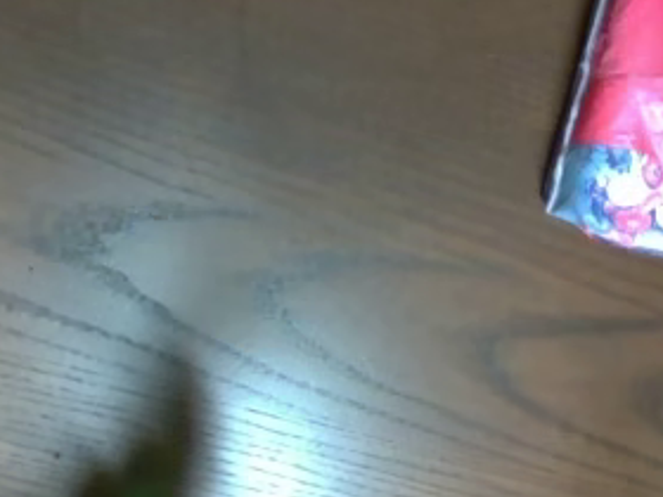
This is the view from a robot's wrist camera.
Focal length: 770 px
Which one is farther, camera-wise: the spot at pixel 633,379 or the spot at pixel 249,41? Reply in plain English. I think the spot at pixel 633,379.
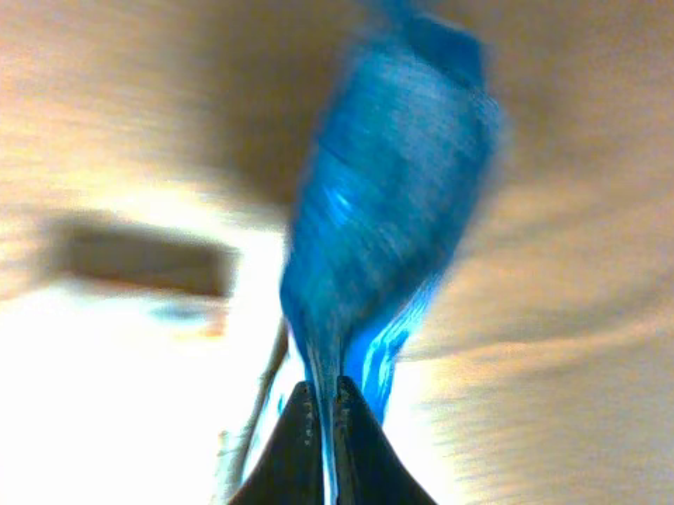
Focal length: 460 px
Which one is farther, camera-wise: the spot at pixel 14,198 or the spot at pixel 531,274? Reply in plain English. I think the spot at pixel 531,274.
